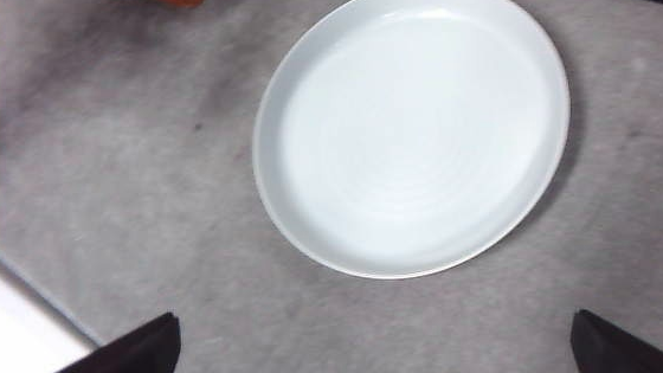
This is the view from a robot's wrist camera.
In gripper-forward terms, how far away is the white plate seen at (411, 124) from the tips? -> Looks like 21.4 centimetres.
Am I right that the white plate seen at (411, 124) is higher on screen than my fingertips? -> Yes.
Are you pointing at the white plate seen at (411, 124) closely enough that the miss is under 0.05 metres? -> yes
